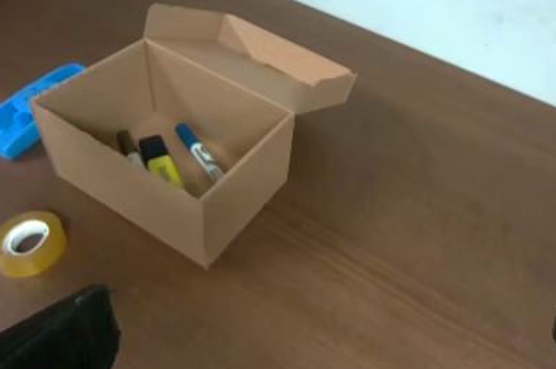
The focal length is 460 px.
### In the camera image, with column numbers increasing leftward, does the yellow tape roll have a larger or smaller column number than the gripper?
larger

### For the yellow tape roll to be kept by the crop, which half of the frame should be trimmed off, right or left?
right

